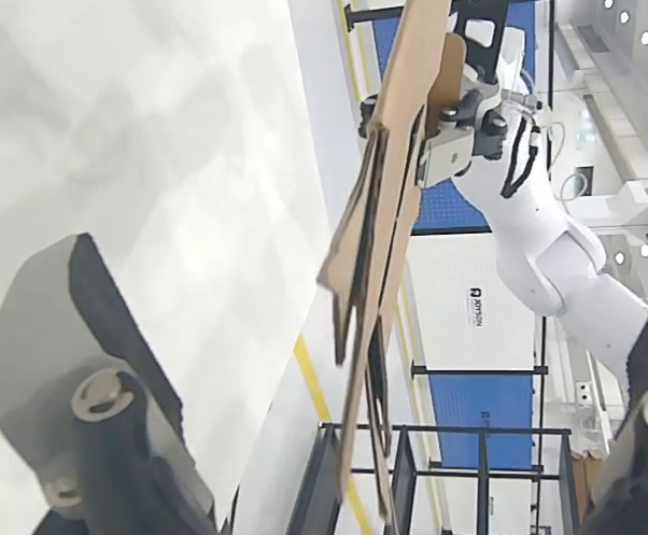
Give the range difference of the surface at (310,430) relative to the surface at (464,0). Reply in plain English. -> Something like 75.2 in.
depth of the surface at (227,41)
Reply in plain English. -> It's roughly 18.3 in from the lens.
I need to know: is the surface at (430,166) nearer the camera than the surface at (287,446) is? Answer yes or no. -> yes
From this vantage point, how far off is the surface at (250,139)? Reply in plain English. -> Maybe 20.2 in.
